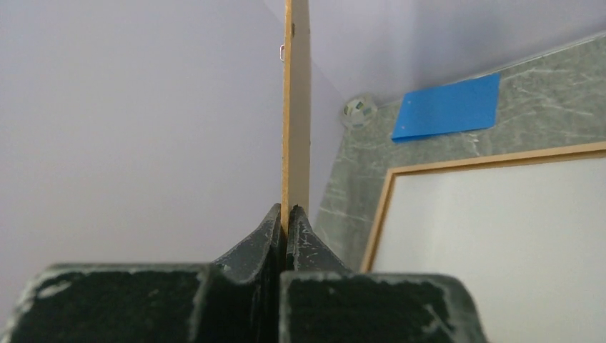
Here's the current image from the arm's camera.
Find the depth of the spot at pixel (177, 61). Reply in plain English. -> I'd say 60.7 centimeters.
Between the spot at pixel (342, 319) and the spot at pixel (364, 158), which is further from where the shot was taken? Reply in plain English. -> Looks like the spot at pixel (364, 158).
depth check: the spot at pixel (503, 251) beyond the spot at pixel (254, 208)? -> No
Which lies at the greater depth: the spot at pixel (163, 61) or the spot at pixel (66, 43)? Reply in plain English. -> The spot at pixel (163, 61) is the more distant one.
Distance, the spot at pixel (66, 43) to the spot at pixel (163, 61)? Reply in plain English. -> I'd say 15.1 centimeters.
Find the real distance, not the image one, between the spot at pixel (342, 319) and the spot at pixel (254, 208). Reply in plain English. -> roughly 67.4 centimeters
